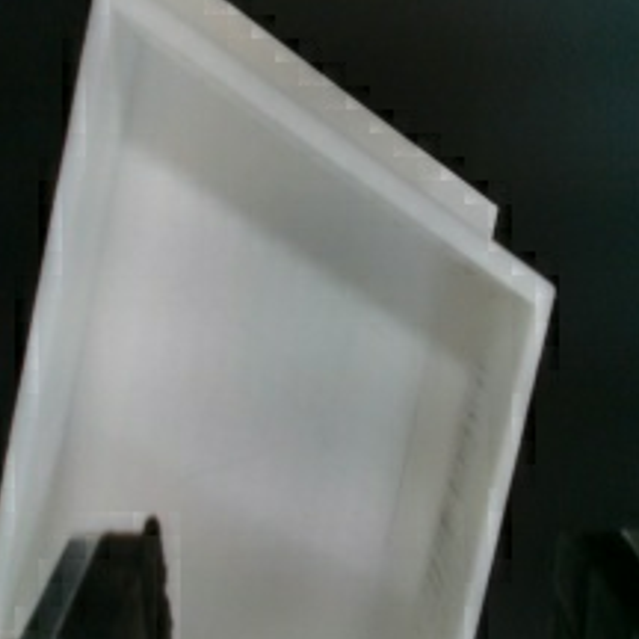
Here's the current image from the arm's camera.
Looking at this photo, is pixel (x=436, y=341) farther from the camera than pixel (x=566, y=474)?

no

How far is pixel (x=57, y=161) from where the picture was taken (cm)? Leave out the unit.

21.1

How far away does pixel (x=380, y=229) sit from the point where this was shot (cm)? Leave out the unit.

20.3

